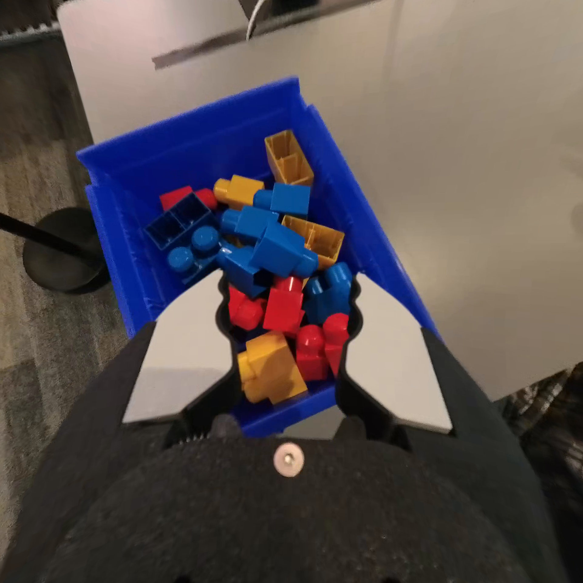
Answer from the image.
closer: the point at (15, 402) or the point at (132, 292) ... point at (132, 292)
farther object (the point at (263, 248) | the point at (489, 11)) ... point at (489, 11)
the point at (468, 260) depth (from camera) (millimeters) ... 301
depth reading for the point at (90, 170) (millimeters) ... 221
